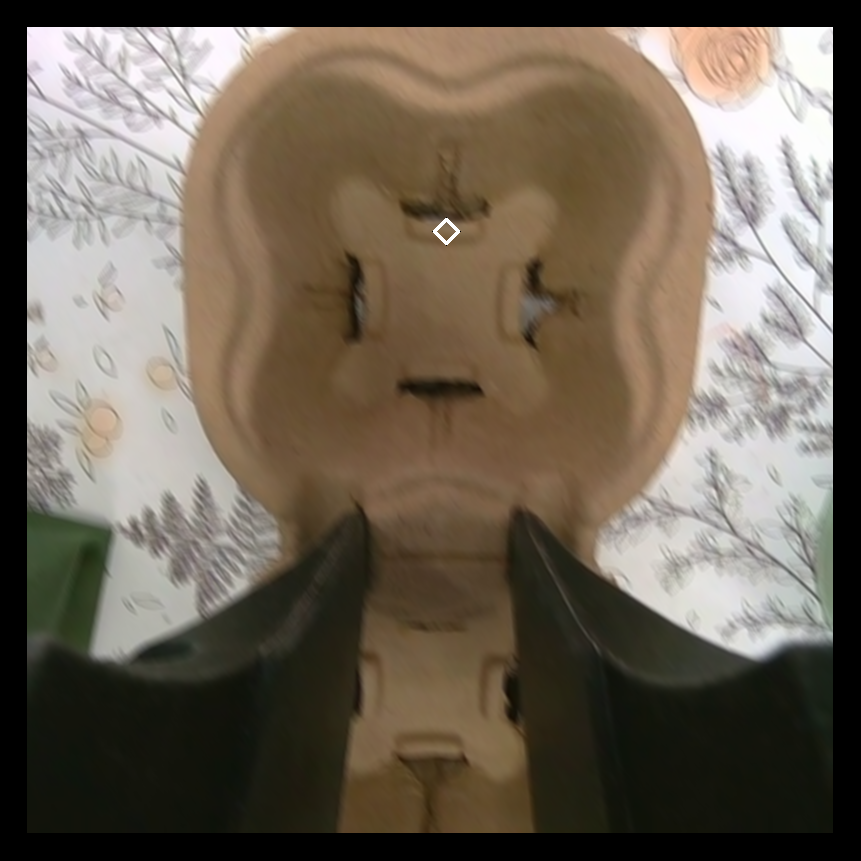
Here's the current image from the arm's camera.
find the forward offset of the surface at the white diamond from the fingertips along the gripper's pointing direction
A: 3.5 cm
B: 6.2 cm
B
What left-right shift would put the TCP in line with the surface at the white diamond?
0.1 cm to the right
